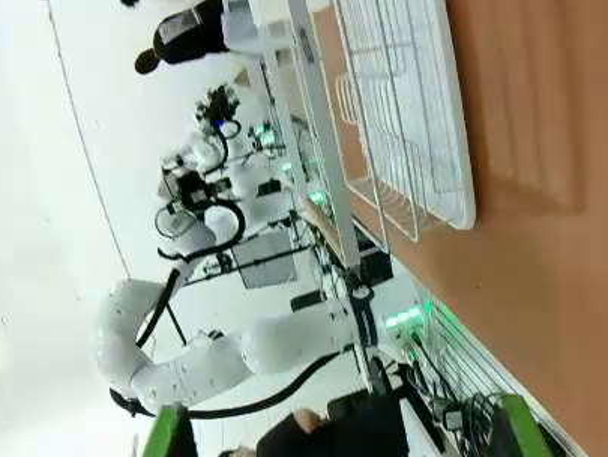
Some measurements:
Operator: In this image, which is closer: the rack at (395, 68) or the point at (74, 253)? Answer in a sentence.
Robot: Of the rack at (395, 68) and the point at (74, 253), the one in front from the camera's view is the rack at (395, 68).
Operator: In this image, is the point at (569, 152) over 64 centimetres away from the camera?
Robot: nope
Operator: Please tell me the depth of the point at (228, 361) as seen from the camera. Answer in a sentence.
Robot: The z-distance from the camera to the point at (228, 361) is 107.4 centimetres.
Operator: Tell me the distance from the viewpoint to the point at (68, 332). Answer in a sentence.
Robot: In camera coordinates, the point at (68, 332) has a depth of 491.4 centimetres.
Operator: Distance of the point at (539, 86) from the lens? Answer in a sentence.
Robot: The point at (539, 86) has a depth from the camera of 36.2 centimetres.
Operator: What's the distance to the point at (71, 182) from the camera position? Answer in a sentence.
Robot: From where the picture was taken, the point at (71, 182) is about 470.1 centimetres away.
